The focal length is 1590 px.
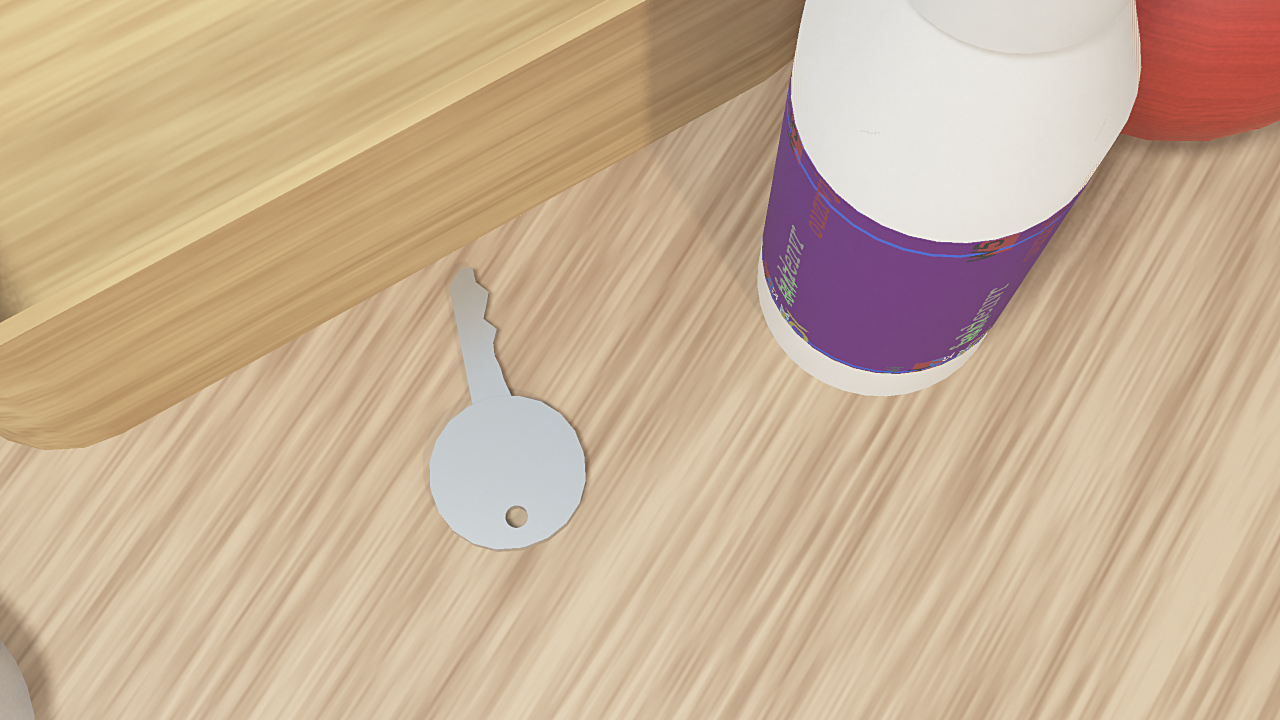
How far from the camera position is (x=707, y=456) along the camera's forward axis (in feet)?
0.933

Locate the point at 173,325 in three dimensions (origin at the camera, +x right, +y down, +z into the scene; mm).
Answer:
(-76, -6, 260)

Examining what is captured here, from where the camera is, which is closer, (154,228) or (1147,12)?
(1147,12)

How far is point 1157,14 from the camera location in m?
0.244

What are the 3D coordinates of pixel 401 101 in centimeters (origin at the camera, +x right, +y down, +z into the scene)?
(-4.5, -4.9, 30.2)

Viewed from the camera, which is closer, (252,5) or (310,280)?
(310,280)

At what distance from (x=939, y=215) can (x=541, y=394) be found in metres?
0.104

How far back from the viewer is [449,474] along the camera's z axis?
28.1cm

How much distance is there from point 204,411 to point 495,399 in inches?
2.09

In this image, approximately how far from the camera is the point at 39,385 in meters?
0.253

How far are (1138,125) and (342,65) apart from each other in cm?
14.6

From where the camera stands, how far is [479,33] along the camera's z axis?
305mm

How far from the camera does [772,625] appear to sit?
0.276 metres

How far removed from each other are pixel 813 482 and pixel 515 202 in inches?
2.93

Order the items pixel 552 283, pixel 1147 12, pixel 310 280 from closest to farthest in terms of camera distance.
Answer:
pixel 1147 12 → pixel 310 280 → pixel 552 283

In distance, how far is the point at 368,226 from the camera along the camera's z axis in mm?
267

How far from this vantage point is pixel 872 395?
28.7cm

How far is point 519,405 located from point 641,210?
4.4 centimetres

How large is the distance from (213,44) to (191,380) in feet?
0.224

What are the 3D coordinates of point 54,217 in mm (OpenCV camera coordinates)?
(-109, -27, 296)

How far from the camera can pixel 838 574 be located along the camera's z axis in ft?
0.913

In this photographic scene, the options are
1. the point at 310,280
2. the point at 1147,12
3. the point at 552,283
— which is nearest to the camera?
the point at 1147,12
